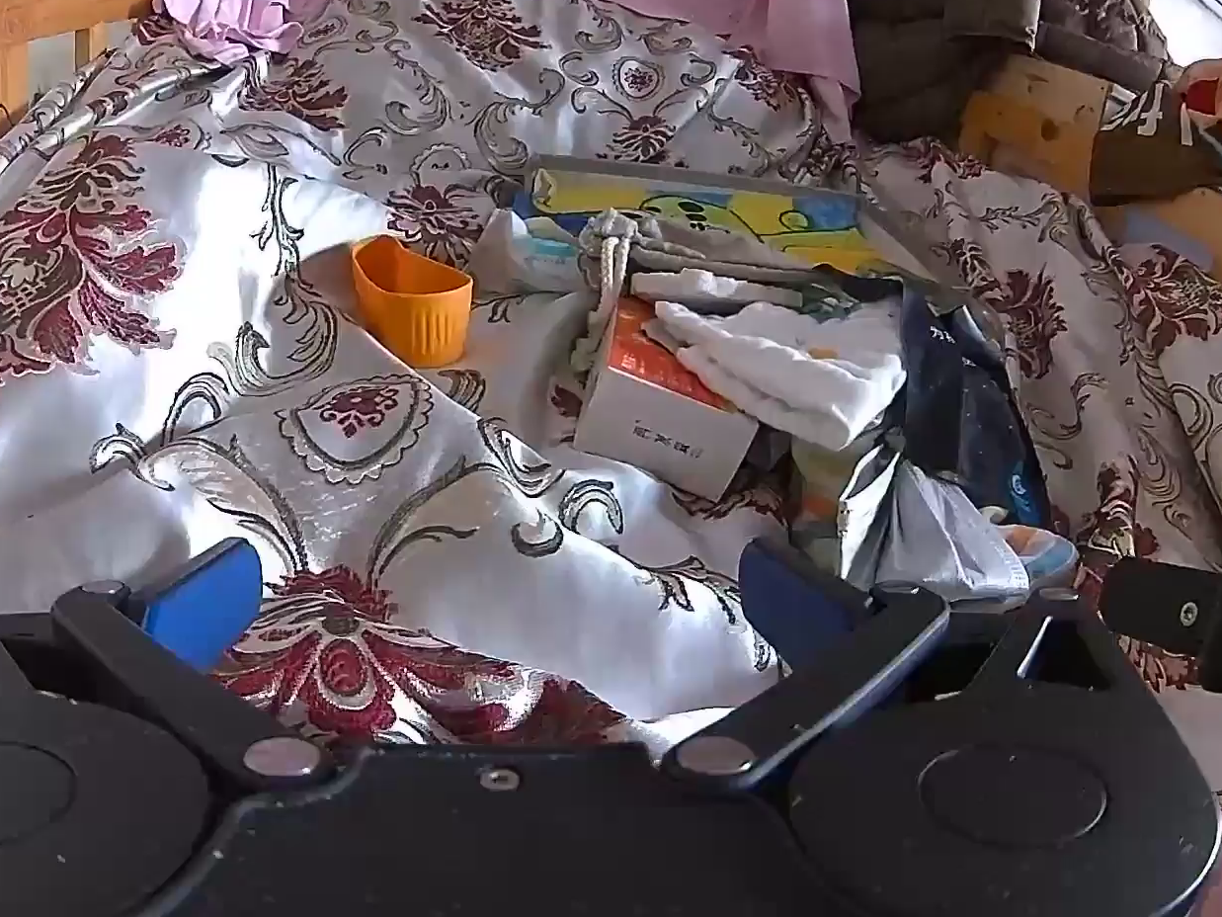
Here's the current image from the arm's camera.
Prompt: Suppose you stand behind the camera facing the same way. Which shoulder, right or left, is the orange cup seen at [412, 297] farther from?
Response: Right.

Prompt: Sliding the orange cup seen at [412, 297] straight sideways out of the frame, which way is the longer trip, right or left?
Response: Right.

